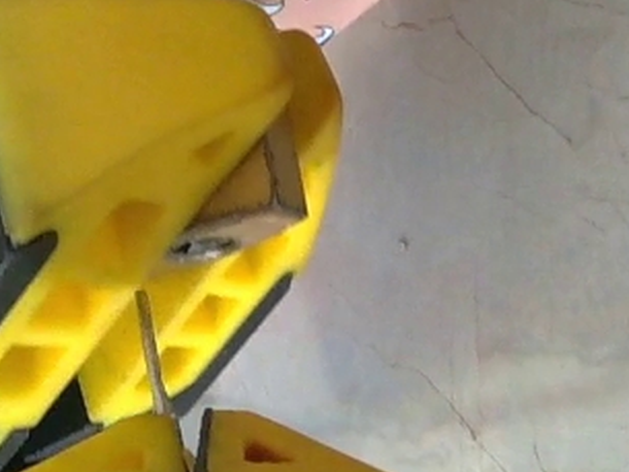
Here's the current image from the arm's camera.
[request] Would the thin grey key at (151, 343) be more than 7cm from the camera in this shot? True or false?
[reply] True.
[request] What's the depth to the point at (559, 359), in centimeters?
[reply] Maybe 17.1cm.
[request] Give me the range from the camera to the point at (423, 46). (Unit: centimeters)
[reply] That's 22.5cm.
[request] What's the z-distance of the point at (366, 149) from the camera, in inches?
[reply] Roughly 9.7in from the viewpoint.
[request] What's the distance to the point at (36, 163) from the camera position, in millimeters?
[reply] Approximately 84mm.
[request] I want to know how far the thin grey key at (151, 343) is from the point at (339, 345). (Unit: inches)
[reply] Straight line: 5.5in.
